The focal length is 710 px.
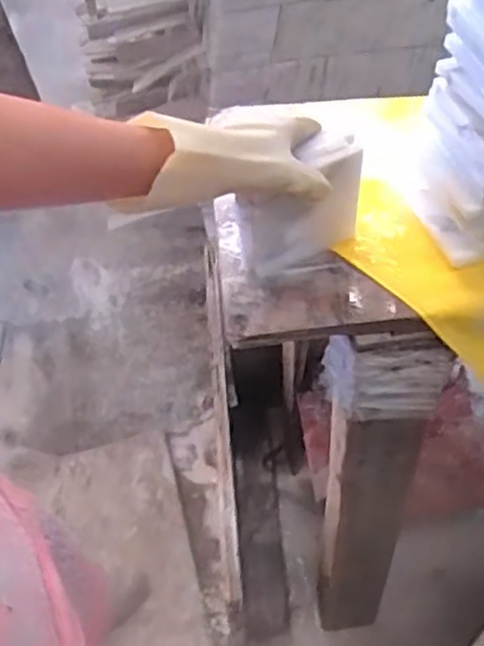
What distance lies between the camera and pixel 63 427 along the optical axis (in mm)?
1423

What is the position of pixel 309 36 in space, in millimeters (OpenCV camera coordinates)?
(111, -473, 1144)

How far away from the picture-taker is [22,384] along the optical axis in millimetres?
1474

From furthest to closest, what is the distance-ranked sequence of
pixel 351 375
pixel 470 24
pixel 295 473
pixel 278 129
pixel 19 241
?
pixel 19 241, pixel 295 473, pixel 351 375, pixel 278 129, pixel 470 24

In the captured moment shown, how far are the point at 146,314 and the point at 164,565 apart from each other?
0.556 m

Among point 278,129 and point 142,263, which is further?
point 142,263

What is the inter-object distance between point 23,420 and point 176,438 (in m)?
0.291

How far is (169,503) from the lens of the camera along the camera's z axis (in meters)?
1.312

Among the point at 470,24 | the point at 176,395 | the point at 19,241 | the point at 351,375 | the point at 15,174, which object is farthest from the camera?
the point at 19,241

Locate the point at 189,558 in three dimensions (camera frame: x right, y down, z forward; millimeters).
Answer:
(-85, 390, 1233)

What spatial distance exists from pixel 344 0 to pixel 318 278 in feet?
2.246

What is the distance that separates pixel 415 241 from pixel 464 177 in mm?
102

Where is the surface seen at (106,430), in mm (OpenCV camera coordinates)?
(-256, 204, 1421)

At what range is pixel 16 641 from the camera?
414 millimetres

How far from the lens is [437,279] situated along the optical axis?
615 millimetres

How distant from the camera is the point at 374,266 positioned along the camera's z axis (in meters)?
0.629

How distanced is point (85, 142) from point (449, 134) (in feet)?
0.947

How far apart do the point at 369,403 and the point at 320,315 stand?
0.411 feet

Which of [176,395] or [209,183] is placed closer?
[209,183]

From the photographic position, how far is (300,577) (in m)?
1.245

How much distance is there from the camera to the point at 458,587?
1181 mm

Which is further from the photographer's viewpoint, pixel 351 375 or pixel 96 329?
pixel 96 329

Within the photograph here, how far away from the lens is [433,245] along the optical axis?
0.630m
